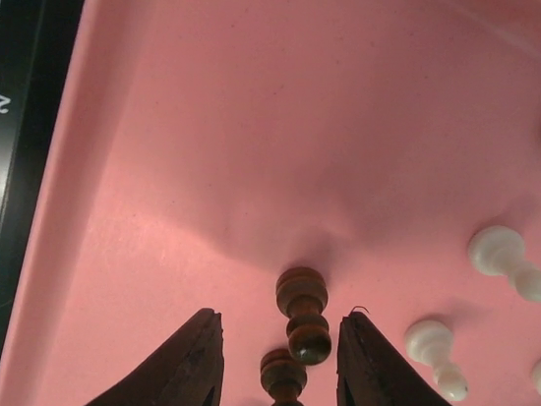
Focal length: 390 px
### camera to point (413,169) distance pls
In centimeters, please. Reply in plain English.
Close to 10.4 centimetres.

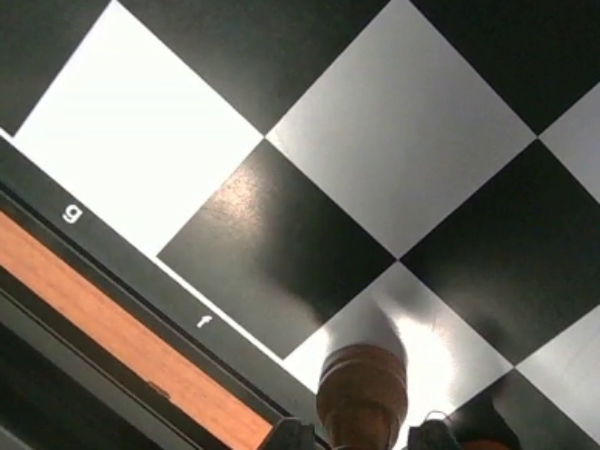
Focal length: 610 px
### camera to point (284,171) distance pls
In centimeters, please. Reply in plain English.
Close to 10.5 centimetres.

